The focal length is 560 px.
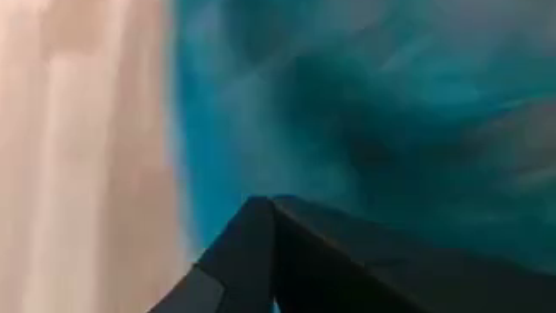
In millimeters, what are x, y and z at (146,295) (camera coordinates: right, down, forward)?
(-91, 95, 378)

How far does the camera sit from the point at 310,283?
0.071 metres

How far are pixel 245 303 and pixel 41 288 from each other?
0.356m

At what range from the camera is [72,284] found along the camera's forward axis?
377 millimetres

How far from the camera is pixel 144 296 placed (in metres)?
0.378

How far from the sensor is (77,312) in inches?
14.77

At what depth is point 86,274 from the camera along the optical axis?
0.378m

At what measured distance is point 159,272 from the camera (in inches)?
14.99

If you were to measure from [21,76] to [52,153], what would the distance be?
0.064 m

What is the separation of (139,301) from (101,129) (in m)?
0.124

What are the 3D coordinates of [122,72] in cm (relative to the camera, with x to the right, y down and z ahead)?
(-11.5, -6.1, 39.4)

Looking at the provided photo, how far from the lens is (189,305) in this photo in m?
0.065

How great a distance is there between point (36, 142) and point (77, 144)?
0.031 meters

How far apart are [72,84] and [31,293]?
0.151m

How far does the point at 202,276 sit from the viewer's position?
7.3 centimetres

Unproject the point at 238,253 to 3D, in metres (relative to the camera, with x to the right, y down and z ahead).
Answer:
(-0.006, 0.014, 0.079)

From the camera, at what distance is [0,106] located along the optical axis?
387mm
